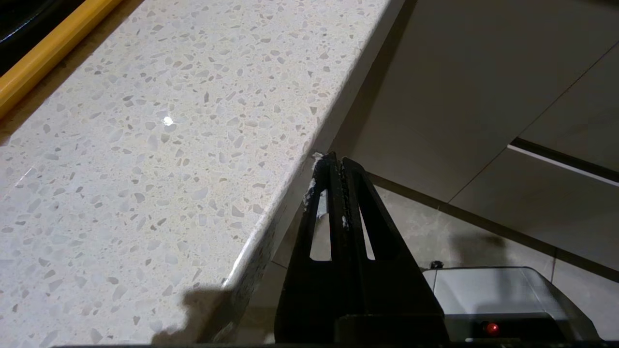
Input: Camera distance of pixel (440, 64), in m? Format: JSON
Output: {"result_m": 0.526}
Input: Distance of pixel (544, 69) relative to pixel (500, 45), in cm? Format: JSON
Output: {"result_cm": 7.6}
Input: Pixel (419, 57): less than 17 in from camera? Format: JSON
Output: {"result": false}
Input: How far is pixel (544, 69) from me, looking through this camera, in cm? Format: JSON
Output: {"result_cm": 45.1}
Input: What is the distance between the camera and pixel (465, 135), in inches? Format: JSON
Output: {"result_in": 25.4}
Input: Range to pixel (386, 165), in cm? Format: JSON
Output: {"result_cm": 89.7}
